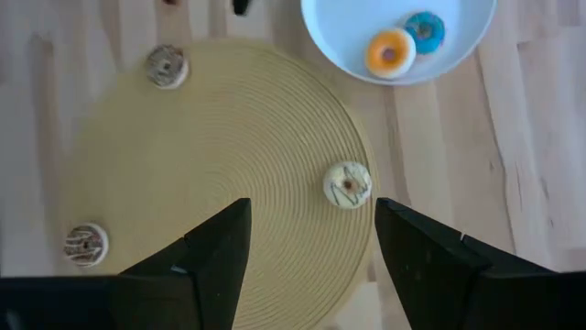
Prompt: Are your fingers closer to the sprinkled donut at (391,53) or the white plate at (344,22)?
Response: The sprinkled donut

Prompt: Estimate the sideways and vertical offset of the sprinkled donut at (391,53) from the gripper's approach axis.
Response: Right by 3.5 in and up by 2.1 in

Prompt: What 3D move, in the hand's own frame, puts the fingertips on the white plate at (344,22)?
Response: Right by 1.9 in, up by 3.4 in and forward by 10.5 in

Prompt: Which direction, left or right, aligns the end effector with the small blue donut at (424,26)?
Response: Right

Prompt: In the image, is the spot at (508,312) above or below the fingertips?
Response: Below

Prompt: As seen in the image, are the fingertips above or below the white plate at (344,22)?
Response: Below

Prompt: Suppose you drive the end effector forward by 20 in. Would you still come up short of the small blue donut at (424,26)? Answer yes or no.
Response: No

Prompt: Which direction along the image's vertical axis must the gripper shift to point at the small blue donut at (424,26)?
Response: Up

